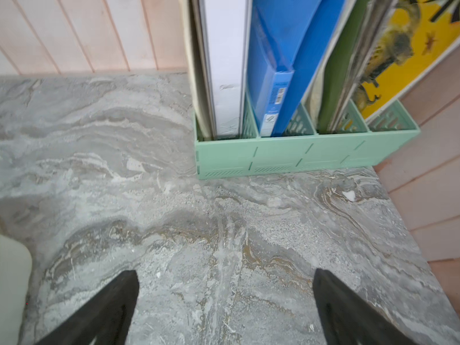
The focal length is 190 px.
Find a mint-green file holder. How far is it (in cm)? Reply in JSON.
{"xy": [361, 144], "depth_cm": 28.5}
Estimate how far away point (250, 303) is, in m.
0.243
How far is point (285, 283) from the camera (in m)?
0.256
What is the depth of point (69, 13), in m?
0.350
